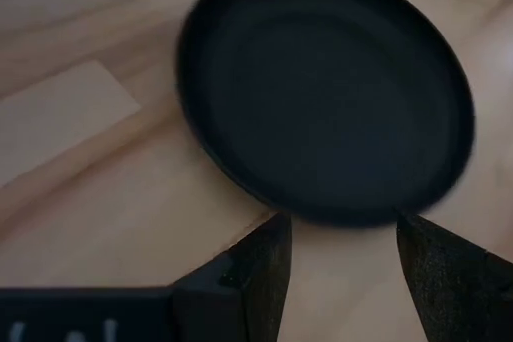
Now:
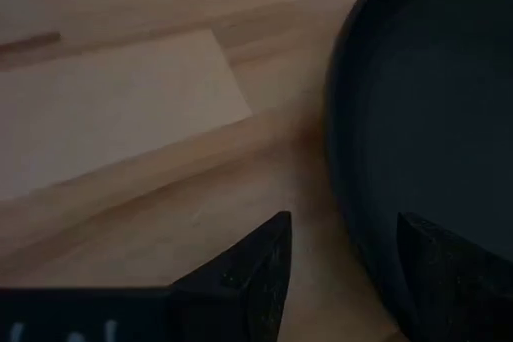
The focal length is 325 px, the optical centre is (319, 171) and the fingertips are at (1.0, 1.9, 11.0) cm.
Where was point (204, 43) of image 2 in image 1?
[94, 69]
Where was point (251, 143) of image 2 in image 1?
[146, 125]
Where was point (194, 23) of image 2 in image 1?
[81, 57]
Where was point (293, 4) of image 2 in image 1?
[155, 28]
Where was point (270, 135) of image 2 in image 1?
[159, 118]
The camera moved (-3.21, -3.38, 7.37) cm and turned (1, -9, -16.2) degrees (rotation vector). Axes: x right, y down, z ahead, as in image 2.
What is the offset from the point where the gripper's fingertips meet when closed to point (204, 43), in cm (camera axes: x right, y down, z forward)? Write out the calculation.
In image 1: (94, 69)
Lens distortion: small
Corrected for the turn = (94, 69) rotated by (-1, 9, 16.2) degrees = (195, 36)
Parallax in x = 195 - 204 = -9 px, too small to triangulate
Depth ≈ 12.4 cm
Right of the camera = (x - centre x) * depth / focal length = (204 - 319) * 12.4 / 325 = -4.4 cm
Down from the camera = (y - centre y) * depth / focal length = (43 - 171) * 12.4 / 325 = -4.9 cm
Offset = (right, down, depth) - fingertips = (-4.4, -4.9, 12.4) - (1.0, 1.9, 11.0) = (-5.4, -6.8, 1.4) cm
Between the fingers? no
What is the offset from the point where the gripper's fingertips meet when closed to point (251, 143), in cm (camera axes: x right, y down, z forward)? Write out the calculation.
In image 1: (146, 125)
Lens distortion: small
Corrected for the turn = (146, 125) rotated by (-1, 9, 16.2) degrees = (224, 97)
Parallax in y = 97 - 143 = -46 px
Pixels from centre = 97 - 171 = -74 px
Depth = (focal length * move down - pixels from centre * move ahead) / parallax = (325 * (-3.38) - (-74) * 7.37) / (-46) = (-1098.5 - (-545.38)) / (-46) = -553.12 / (-46) = 12.0 cm
Right of the camera = (x - centre x) * depth / focal length = (251 - 319) * 12.0 / 325 = -2.5 cm
Down from the camera = (y - centre y) * depth / focal length = (143 - 171) * 12.0 / 325 = -1.0 cm
Offset = (right, down, depth) - fingertips = (-2.5, -1.0, 12.0) - (1.0, 1.9, 11.0) = (-3.5, -2.9, 1.0) cm
Between the fingers? no
